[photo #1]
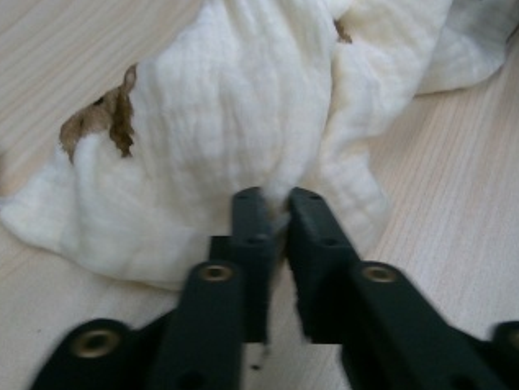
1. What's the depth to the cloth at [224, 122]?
It's 0.099 meters away.
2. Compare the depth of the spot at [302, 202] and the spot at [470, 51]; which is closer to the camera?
The spot at [302, 202] is nearer the lens.
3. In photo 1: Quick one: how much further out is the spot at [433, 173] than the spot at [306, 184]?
Around 0.038 meters, I think.
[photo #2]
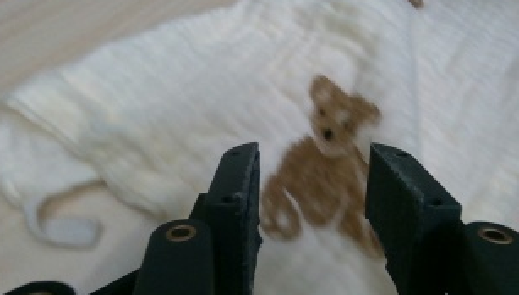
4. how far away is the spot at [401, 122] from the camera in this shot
It's 0.180 meters away.
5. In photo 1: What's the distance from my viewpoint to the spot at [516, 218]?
Maybe 0.138 meters.
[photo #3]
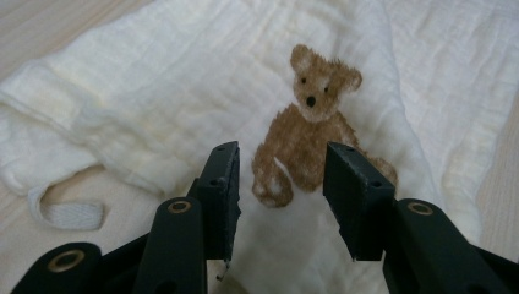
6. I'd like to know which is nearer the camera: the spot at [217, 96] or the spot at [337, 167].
Looks like the spot at [337, 167].
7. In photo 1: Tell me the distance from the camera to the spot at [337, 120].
The depth is 0.112 meters.
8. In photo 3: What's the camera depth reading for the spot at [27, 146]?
0.117 meters from the camera.
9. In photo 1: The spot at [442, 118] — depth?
It's about 0.157 meters away.
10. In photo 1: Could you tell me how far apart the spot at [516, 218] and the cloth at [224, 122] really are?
Estimated: 0.117 meters.
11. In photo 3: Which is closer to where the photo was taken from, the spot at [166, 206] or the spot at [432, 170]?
It looks like the spot at [166, 206] is nearer.
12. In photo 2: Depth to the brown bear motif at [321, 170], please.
Looks like 0.165 meters.
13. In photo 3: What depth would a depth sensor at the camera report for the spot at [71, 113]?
Depth: 0.123 meters.
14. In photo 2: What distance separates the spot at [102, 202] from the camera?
Depth: 0.153 meters.
